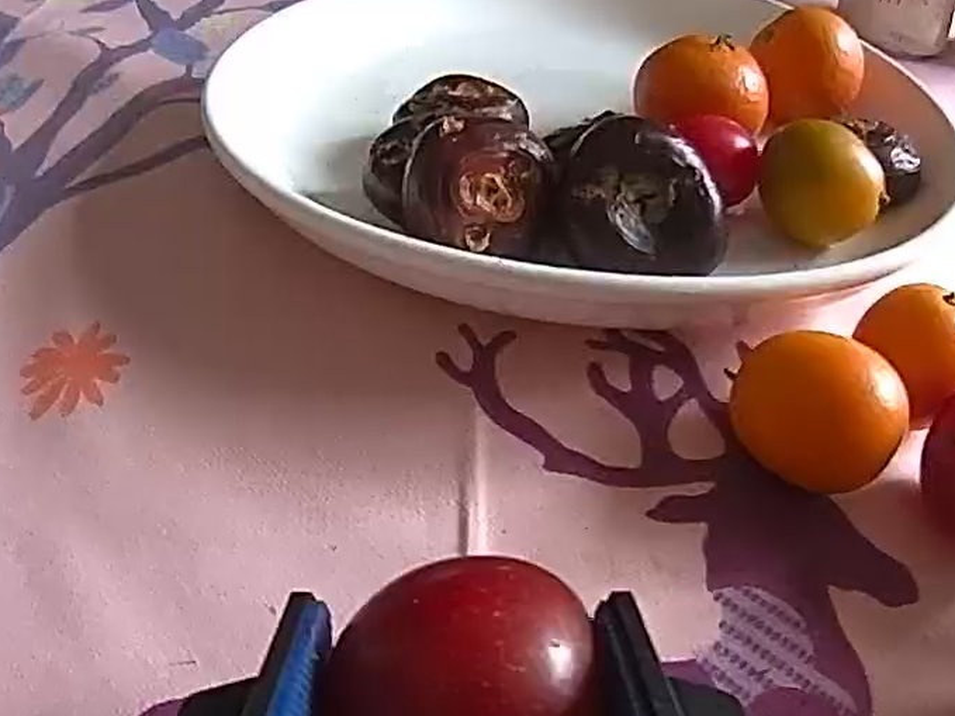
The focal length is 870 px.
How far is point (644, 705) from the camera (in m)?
0.094
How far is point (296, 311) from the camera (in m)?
0.232
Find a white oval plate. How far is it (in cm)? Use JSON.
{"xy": [310, 86], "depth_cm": 30.1}
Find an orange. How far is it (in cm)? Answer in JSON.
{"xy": [817, 403], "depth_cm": 17.2}
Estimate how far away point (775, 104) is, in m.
0.291
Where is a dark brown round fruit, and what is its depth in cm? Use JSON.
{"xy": [473, 187], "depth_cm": 20.8}
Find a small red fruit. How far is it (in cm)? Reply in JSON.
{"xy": [723, 142], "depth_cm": 23.7}
